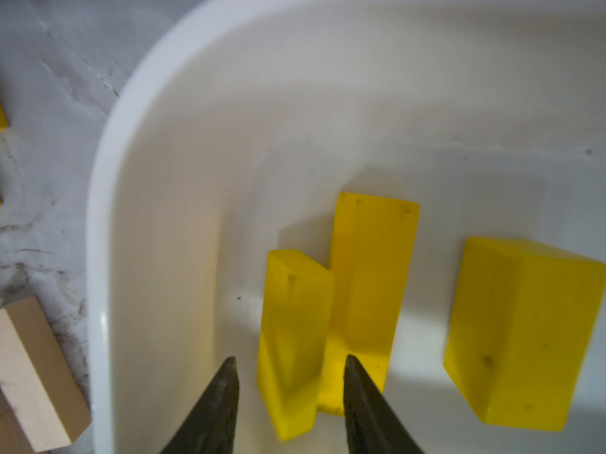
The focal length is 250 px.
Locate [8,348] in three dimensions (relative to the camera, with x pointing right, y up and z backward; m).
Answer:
(-0.142, -0.055, -0.116)

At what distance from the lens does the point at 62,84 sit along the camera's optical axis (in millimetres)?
106

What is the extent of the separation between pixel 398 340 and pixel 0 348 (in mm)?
190

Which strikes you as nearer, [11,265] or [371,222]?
[371,222]

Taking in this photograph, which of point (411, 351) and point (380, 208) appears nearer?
point (380, 208)

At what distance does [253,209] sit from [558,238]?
0.406ft

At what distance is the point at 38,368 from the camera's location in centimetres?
12.0

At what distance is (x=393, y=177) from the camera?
105 millimetres

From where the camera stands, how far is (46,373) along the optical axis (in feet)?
0.401

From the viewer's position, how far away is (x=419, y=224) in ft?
0.354

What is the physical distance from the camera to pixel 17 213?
0.118 meters

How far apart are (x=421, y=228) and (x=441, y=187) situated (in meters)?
0.017

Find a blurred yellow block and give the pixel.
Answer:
[293,322]

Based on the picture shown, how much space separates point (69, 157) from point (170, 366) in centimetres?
10.2

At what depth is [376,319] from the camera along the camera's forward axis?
0.326 ft

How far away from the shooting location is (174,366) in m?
0.080

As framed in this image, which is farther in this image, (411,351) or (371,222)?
(411,351)

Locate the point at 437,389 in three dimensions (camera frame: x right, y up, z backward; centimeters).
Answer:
(6.2, -7.0, -12.2)
